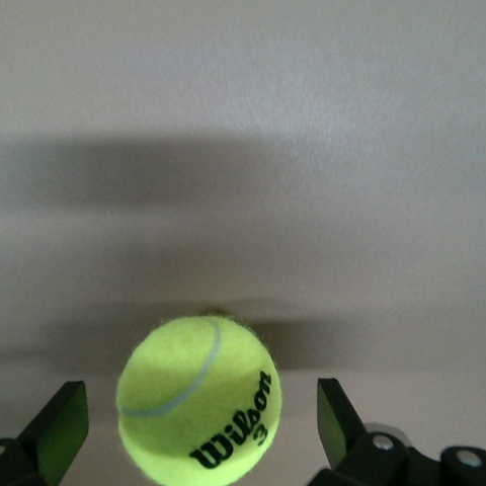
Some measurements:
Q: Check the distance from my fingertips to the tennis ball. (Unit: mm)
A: 25 mm.
